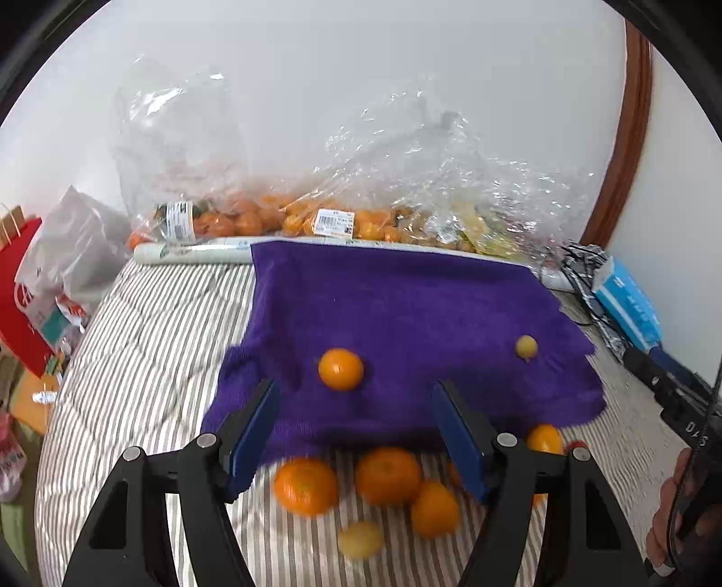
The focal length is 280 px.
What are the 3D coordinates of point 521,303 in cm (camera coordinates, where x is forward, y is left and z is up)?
(31.4, -21.4, 1.3)

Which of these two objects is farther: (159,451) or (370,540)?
(159,451)

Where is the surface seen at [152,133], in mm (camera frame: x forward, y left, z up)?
(179, 207, 182)

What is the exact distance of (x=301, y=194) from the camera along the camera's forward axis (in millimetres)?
363

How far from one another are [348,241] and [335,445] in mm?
229

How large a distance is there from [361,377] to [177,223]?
26.7 cm

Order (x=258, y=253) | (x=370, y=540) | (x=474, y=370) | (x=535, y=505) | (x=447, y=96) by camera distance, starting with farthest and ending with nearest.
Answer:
1. (x=447, y=96)
2. (x=258, y=253)
3. (x=474, y=370)
4. (x=535, y=505)
5. (x=370, y=540)

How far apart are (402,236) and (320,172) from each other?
0.472 feet

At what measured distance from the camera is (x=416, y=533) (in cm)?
14.0

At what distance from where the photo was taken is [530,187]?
34.0 cm

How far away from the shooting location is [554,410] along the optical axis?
182mm

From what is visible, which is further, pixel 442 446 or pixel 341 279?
pixel 341 279

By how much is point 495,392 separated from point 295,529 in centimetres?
20.2

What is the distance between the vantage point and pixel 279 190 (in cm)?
36.6

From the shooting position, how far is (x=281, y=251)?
281mm

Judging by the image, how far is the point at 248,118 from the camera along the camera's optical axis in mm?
309

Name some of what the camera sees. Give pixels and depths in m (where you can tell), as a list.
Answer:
- red paper bag [9, 263]
- purple cloth [406, 316]: 0.283 m
- striped bedcover [149, 342]: 0.224 m
- small yellow fruit [525, 346]: 0.247 m

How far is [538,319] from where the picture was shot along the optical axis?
0.292 meters
